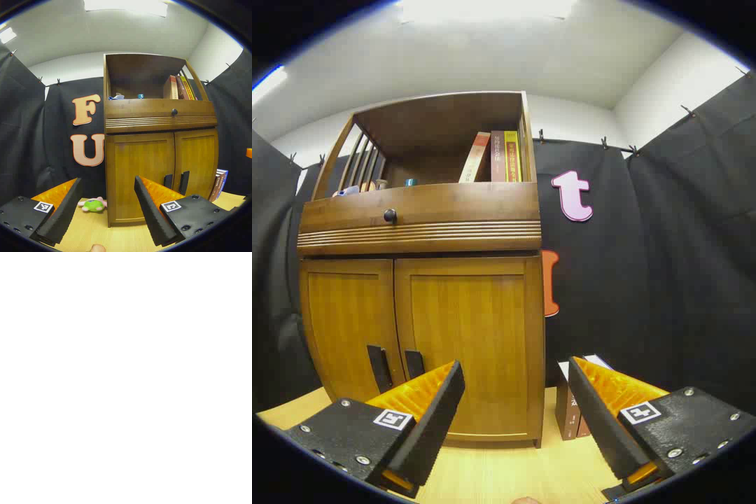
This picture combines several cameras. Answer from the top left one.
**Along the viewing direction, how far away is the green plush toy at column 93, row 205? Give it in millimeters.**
approximately 507 mm

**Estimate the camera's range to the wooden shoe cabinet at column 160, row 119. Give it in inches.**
approximately 17.5 in

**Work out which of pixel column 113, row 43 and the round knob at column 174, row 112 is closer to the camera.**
the round knob at column 174, row 112

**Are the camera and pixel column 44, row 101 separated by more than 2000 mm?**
no

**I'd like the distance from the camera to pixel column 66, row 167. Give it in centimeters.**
approximately 87.1 cm

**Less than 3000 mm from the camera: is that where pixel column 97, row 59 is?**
yes

